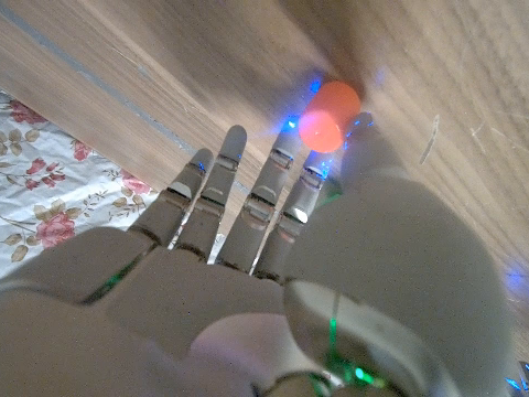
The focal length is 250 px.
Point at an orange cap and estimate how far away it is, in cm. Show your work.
Location: (333, 108)
Edges: (311, 148), (346, 84)
Apparent size = sqrt((346 - 311)^2 + (148 - 84)^2) = 73 px
Physical size ≈ 3.6 cm
Depth = focal length * physical size / apparent size = 250 * 3.6 / 73 = 12.3 cm
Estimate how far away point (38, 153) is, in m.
0.423
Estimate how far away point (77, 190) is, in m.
0.443
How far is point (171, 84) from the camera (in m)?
0.197
